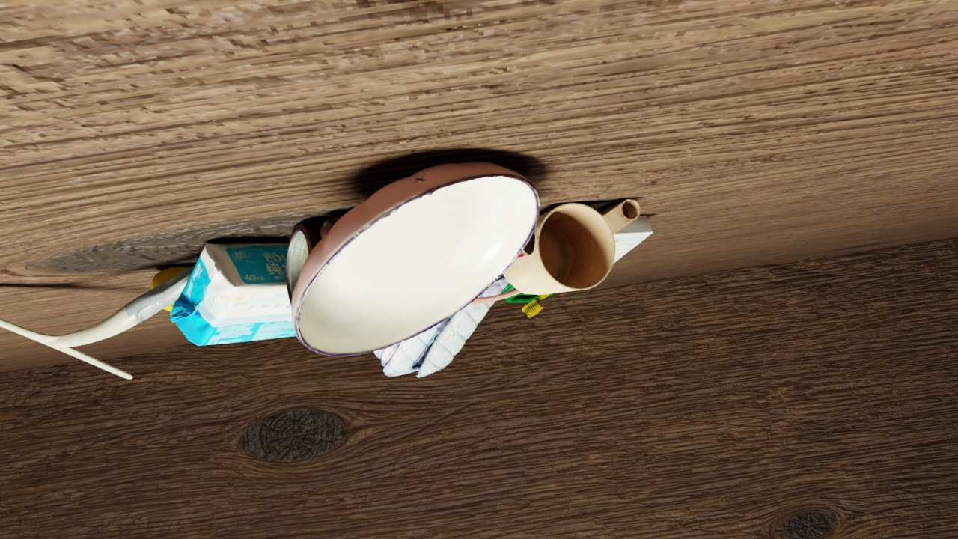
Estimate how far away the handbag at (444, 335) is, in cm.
88.4
